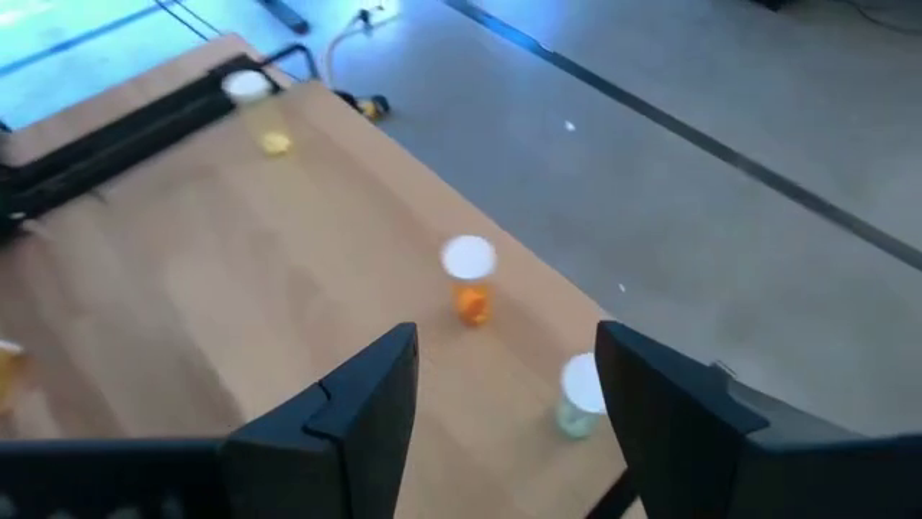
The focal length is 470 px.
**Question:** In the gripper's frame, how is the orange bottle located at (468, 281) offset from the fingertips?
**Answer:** left 0.4 inches, down 1.4 inches, forward 4.7 inches

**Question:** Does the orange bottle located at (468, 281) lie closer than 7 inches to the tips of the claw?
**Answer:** yes

